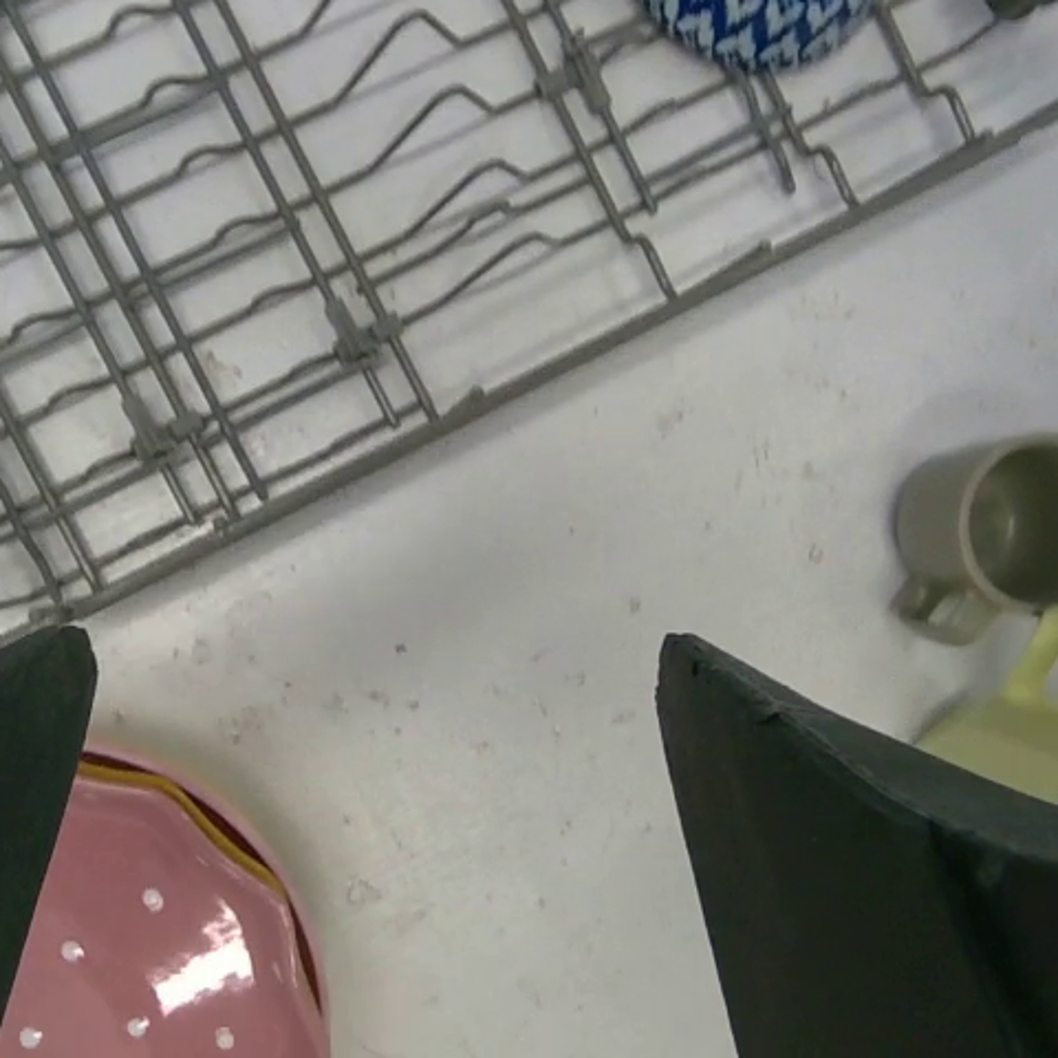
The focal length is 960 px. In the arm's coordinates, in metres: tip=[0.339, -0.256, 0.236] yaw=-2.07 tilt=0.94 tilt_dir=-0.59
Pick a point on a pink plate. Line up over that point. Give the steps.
Pink plate: pixel (166, 959)
Going straight down, the gripper lands at: (330, 612)
Error right in the image ~ -0.054 m
Error up in the image ~ -0.112 m
Image right, in the arm's axes = (cos(yaw), sin(yaw)) = (cos(-2.07), sin(-2.07)) = (-0.479, -0.878)
Image up, in the arm's axes = (-sin(yaw), cos(yaw)) = (0.878, -0.479)
Move = error right * image right + error up * image up = -0.054 * (-0.479, -0.878) + (-0.112) * (0.878, -0.479) = (-0.072, 0.101) m
New position = tip + move = (0.339, -0.256) + (-0.072, 0.101) = (0.267, -0.155) m
Distance to move = sqrt((-0.072)**2 + 0.101**2) = 0.124 m
Lined up before the move (within 0.02 m)? 0.124 >= 0.02, so no
